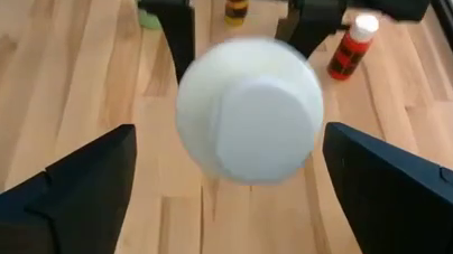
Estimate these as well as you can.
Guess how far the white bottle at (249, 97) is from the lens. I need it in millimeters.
91 millimeters from the camera.
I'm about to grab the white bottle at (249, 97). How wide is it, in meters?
Around 0.045 meters, I'd say.
